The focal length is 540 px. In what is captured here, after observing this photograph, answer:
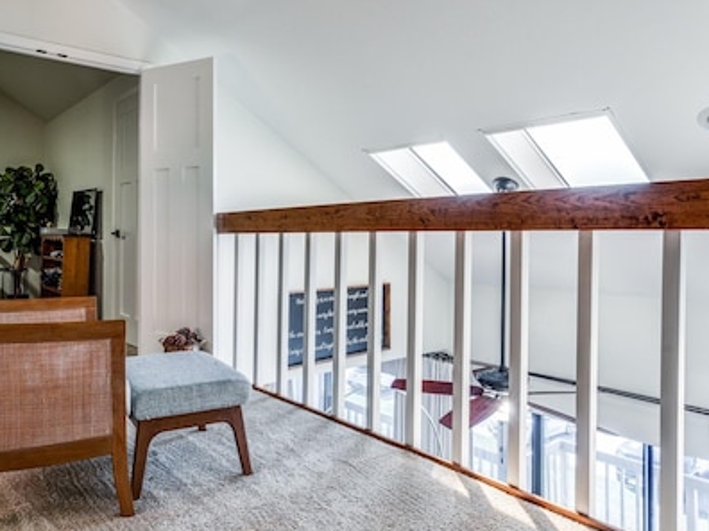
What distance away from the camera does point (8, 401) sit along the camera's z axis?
1.38 m

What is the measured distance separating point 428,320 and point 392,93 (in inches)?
113

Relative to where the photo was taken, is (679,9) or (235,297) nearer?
(679,9)

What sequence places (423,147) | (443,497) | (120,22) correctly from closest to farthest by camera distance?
(443,497) → (120,22) → (423,147)

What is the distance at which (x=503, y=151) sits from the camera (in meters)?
3.37

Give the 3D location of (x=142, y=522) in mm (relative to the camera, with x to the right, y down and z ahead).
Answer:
(-581, 700, 1471)

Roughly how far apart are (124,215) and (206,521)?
10.8 ft

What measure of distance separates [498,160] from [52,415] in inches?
110

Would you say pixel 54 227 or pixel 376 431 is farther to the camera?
pixel 54 227

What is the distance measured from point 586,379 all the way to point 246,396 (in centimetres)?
103

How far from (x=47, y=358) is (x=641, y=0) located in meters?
2.42

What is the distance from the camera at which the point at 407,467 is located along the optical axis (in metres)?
1.89

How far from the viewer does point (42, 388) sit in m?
1.41

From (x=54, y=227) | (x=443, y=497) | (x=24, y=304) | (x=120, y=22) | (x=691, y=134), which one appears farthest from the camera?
(x=54, y=227)

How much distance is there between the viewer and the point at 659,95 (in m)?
2.53

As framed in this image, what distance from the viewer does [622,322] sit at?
171 inches

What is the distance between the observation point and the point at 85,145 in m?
4.90

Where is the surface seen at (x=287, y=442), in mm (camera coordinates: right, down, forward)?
(-261, 669, 2082)

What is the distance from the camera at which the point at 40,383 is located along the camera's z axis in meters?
1.40

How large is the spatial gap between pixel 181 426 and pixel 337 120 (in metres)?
2.44

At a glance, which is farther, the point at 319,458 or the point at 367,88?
the point at 367,88

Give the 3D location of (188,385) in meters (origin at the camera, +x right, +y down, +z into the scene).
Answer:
(-0.52, 0.37, 1.68)

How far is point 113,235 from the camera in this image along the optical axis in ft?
14.2
